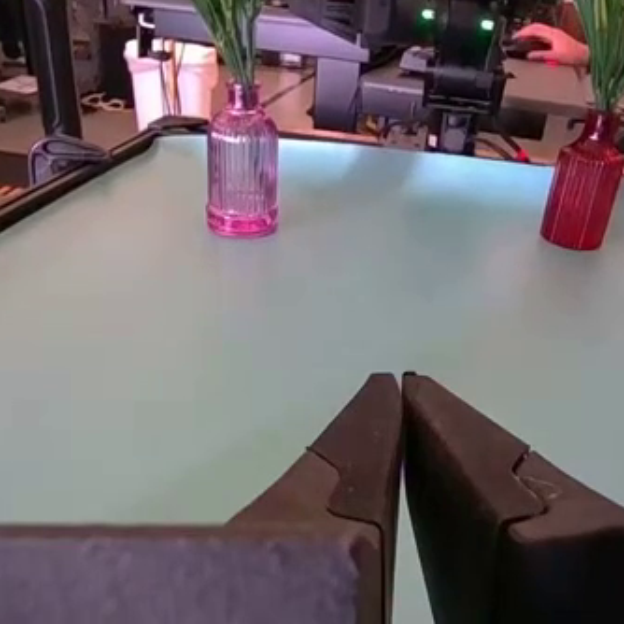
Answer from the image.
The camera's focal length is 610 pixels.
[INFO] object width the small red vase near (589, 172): 0.056 m.
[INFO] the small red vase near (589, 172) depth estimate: 0.538 m.
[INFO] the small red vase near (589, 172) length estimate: 0.123 m.
